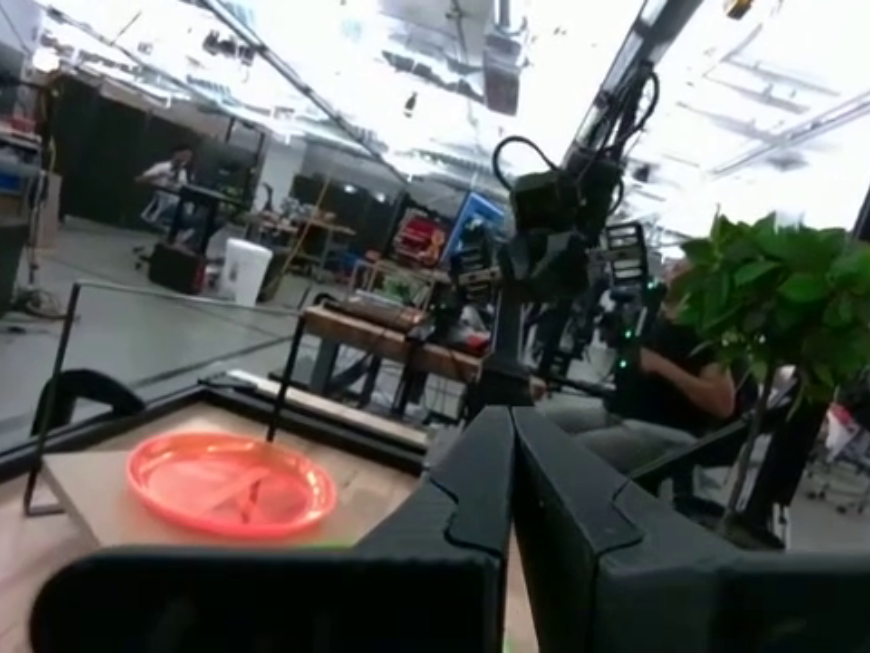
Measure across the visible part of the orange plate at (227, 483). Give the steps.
Real size ~ 15.9 cm
Edge pixels: (127, 467), (334, 504)
Apparent size = sqrt((334 - 127)**2 + (504 - 467)**2) = 210 px
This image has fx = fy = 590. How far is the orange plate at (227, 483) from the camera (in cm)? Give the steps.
Depth = focal length * real size / apparent size = 590 * 15.9 / 210 = 44.7 cm
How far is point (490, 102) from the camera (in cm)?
470.6
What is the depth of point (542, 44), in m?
4.215
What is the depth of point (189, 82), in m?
4.893
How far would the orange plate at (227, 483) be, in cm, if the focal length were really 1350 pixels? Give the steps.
Depth = focal length * real size / apparent size = 1350 * 15.9 / 210 = 102.2 cm
